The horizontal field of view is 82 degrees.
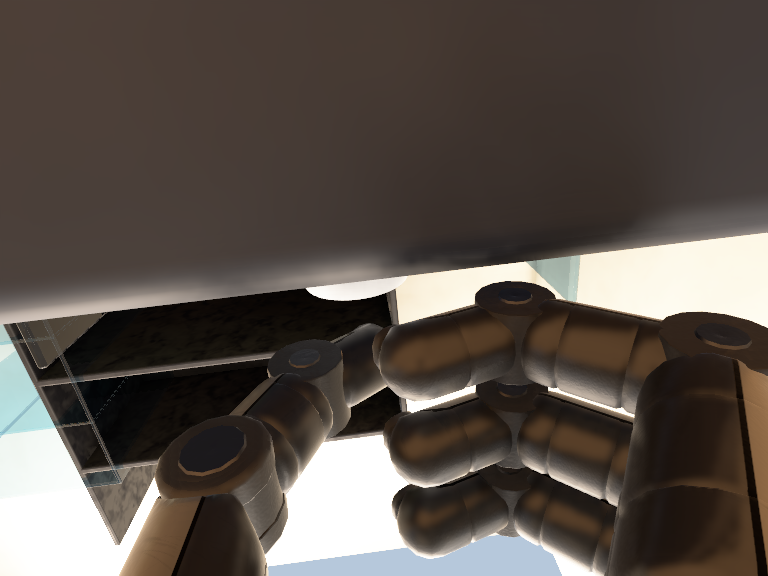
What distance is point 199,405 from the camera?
1364mm

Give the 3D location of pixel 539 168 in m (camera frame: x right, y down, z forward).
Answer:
(0.026, -0.020, 0.074)

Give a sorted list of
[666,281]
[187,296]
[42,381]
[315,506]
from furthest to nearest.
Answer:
[315,506] → [42,381] → [666,281] → [187,296]

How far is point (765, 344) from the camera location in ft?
0.221

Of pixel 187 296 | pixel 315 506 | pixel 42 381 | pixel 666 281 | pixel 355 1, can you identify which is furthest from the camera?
pixel 315 506

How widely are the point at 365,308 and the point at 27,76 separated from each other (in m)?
1.169

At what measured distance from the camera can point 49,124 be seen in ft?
0.215

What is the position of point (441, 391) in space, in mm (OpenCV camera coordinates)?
(11, 19, 82)

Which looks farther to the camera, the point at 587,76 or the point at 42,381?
the point at 42,381

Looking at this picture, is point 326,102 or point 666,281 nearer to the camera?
point 326,102

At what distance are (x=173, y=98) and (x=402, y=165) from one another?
0.035 metres

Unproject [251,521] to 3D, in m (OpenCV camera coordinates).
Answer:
(-0.025, 0.044, 0.084)

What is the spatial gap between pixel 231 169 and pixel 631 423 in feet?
0.284

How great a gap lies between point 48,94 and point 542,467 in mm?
108

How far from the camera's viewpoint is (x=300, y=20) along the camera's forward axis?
0.206 feet

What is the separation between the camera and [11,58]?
0.062 metres

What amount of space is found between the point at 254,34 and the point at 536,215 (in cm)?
5.2

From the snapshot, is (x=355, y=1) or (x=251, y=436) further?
(x=251, y=436)

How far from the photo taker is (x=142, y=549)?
0.069 m

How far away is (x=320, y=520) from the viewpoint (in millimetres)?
2060

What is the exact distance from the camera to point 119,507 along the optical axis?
130.5 cm

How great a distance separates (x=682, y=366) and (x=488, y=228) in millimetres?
36

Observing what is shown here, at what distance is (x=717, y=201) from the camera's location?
3.09 inches
